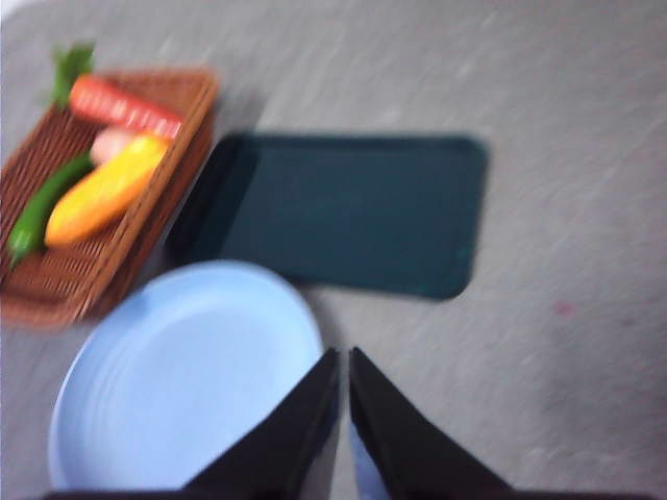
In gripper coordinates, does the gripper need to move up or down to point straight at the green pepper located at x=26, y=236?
down

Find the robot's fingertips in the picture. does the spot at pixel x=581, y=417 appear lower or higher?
lower

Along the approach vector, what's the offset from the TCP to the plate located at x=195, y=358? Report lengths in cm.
19.8cm

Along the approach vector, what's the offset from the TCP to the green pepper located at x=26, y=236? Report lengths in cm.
29.9cm

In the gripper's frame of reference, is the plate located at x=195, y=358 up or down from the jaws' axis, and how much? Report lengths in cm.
down: 13.5cm

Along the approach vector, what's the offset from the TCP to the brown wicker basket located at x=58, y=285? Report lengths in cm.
27.7cm

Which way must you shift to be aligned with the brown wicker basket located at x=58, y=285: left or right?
left

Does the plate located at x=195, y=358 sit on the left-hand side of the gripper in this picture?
yes

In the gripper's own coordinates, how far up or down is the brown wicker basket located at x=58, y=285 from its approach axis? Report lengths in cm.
down: 11.2cm

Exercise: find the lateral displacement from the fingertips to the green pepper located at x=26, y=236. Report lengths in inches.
left: 11.2in

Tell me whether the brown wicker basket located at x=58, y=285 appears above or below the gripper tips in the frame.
above

